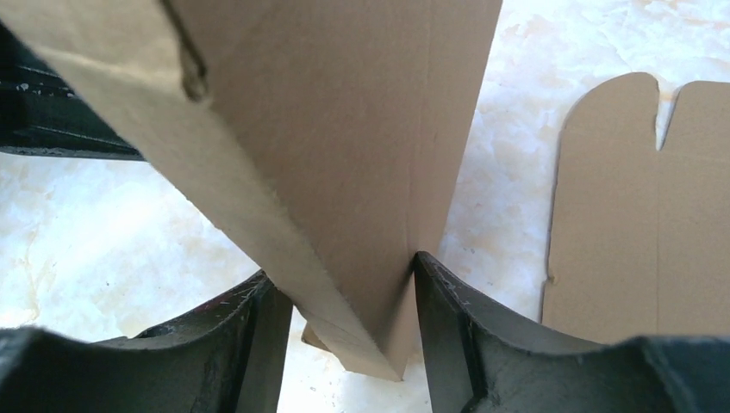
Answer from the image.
Find the distance between the spot at (21, 288) and the camera.
(1) 26.4 centimeters
(2) 2.5 centimeters
(3) 5.5 centimeters
(4) 12.1 centimeters
1
does the camera sit more than 10 centimeters from the spot at (545, 37)
(1) Yes
(2) No
1
quick q: the box at pixel (361, 172) under 6 centimeters from the cam?
(1) Yes
(2) No
2
